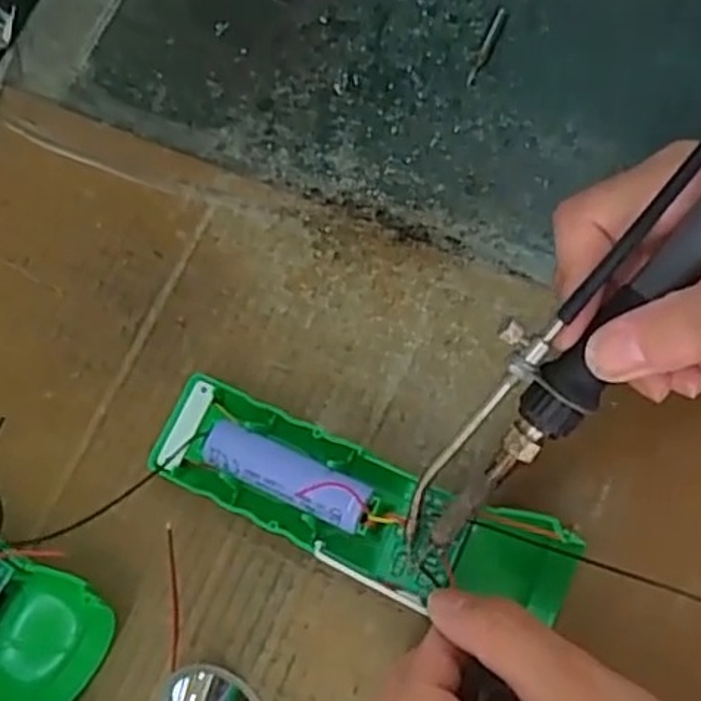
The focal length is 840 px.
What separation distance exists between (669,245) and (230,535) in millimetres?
192

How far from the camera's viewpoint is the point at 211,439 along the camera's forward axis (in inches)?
12.16

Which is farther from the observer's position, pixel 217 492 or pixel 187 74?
pixel 187 74

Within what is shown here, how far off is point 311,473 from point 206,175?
0.477ft

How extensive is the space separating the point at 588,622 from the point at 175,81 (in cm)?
28.8

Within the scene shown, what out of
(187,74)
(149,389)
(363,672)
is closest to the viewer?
(363,672)

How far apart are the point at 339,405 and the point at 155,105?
16.4 centimetres

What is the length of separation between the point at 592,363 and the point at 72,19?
0.956ft

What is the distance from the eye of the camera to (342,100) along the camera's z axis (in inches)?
14.89

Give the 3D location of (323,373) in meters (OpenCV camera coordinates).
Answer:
(-0.011, 0.009, 0.341)

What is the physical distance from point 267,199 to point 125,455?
0.122 meters

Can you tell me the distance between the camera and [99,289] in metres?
0.360

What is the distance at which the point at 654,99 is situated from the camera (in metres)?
0.369

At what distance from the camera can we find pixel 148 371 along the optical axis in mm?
350

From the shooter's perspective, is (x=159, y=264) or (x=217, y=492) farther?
(x=159, y=264)

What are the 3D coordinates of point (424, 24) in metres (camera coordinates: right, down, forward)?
(0.034, -0.149, 0.382)

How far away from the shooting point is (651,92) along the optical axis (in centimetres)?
37.1

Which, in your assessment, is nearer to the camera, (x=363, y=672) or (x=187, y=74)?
(x=363, y=672)

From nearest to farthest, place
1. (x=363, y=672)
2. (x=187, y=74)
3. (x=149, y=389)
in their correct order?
(x=363, y=672) < (x=149, y=389) < (x=187, y=74)

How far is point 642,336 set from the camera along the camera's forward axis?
0.244 m

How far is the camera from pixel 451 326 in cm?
34.2

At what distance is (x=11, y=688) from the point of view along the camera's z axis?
0.300 m

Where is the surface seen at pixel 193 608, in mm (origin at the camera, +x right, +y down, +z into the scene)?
(-59, 98, 321)
